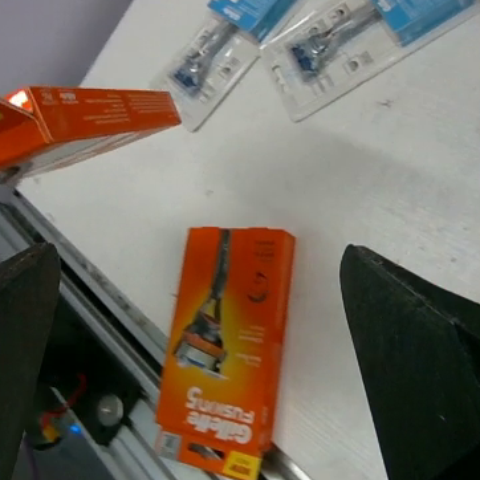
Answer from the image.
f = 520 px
Need to know how long the orange box at (216, 410) is before moving on. Report lengths in inches. Answer in JSON.
Answer: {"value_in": 7.7}
